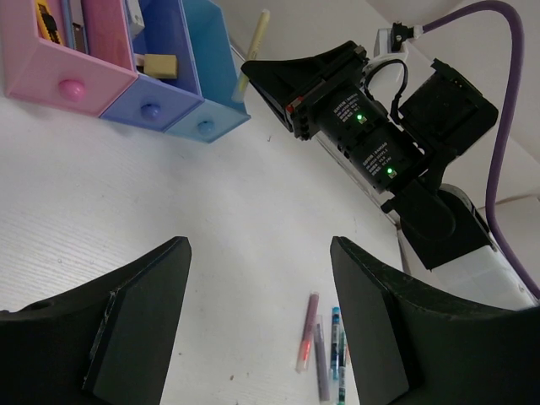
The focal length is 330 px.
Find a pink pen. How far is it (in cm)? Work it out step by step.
Pixel: (305, 350)
Edges: (301, 371), (314, 293)
Size in pixels = √((314 - 301)² + (371 - 293)²) = 79 px
Physical size ≈ 11.4 cm
Distance from the camera = focal length · physical size / size in pixels = 330 · 11.4 / 79 = 47.6 cm
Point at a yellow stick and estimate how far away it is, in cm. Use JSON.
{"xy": [239, 94], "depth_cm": 40.0}
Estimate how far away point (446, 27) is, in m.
0.53
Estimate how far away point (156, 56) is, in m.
0.35
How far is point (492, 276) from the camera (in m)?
0.28
